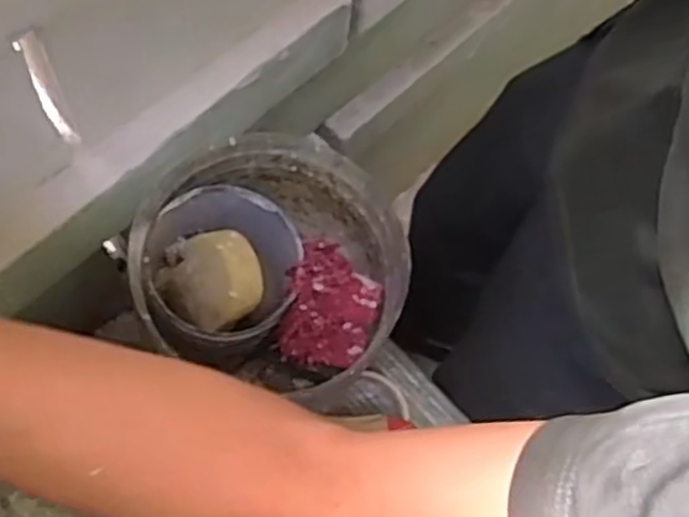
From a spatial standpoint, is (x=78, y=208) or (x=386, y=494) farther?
(x=78, y=208)

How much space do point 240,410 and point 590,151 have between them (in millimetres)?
360

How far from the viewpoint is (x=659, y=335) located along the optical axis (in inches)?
20.57

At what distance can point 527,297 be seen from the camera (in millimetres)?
749

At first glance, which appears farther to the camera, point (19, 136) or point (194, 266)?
point (194, 266)

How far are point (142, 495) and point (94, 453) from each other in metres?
0.02

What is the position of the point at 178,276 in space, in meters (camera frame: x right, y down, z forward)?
(-0.173, 0.019, 0.828)

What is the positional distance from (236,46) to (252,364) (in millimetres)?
332

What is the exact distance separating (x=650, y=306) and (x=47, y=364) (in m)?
0.39

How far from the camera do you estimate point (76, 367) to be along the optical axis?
0.29 meters

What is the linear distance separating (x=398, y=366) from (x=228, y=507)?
0.62 metres

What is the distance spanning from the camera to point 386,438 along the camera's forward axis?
29.8 cm

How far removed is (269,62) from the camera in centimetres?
71.6

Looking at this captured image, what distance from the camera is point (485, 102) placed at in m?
1.39

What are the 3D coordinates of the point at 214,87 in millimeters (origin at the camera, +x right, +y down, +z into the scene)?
(-113, -147, 698)

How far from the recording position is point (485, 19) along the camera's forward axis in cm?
111.1

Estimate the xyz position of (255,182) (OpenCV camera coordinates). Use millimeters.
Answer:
(-94, -78, 839)

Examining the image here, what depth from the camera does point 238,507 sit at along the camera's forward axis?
0.29 metres

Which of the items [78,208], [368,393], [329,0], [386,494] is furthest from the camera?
[368,393]

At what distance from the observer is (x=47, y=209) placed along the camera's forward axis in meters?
0.64

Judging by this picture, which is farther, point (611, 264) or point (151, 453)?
point (611, 264)

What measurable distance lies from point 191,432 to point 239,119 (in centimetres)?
48.7

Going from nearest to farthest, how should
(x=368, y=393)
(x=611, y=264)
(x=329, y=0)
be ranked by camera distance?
(x=611, y=264) < (x=329, y=0) < (x=368, y=393)
